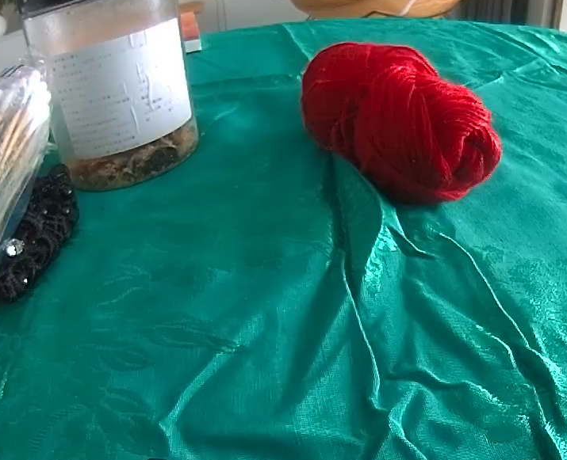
[request] Estimate the distance from the camera to point (453, 340).
A: 5.5 inches
B: 8.9 inches
C: 14.4 inches
D: 3.4 inches
[reply] A
[request] Tell me how far into the scene point (253, 414) sits, measured from the camera.
A: 5.0 inches
B: 0.6 inches
C: 2.5 inches
D: 1.2 inches
[reply] A
[request] Compute the norm of the vector from point (202, 249) to point (453, 340).
A: 4.0 inches
B: 8.8 inches
[reply] A
[request] How far apart, point to point, are point (253, 414) and point (222, 376)?
A: 0.7 inches
B: 1.2 inches
[reply] A
[request] Estimate the camera's range to point (4, 286).
A: 1.8 inches
B: 4.4 inches
C: 2.8 inches
D: 6.9 inches
[reply] D
[request] Looking at this photo, would you say point (202, 249) is nearer to the camera than point (222, 376)?
A: No
B: Yes
[reply] A
